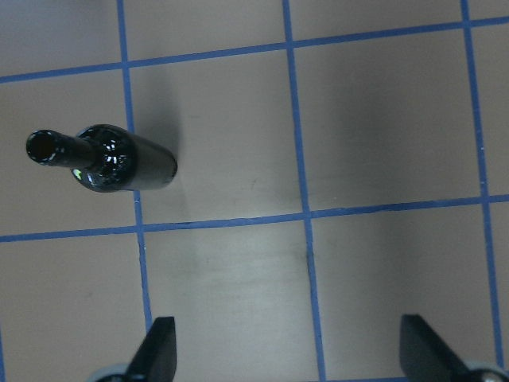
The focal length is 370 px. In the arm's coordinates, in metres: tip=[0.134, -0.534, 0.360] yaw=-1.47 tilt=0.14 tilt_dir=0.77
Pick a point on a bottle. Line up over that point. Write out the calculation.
Bottle: at (110, 159)
Where the gripper would land: (288, 234)
Error right in the image ≈ -0.170 m
Error up in the image ≈ 0.091 m
Image right, in the arm's axes = (cos(yaw), sin(yaw)) = (cos(-1.47), sin(-1.47)) = (0.101, -0.995)
Image up, in the arm's axes = (-sin(yaw), cos(yaw)) = (0.995, 0.101)
Move = error right × image right + error up × image up = -0.170 × (0.101, -0.995) + 0.091 × (0.995, 0.101) = (0.073, 0.178) m
Goal = tip + move = (0.134, -0.534) + (0.073, 0.178) = (0.207, -0.356) m
Distance to move = √(0.073² + 0.178²) = 0.192 m
Already lined up (within 0.02 m)? 0.192 ≥ 0.02, so no
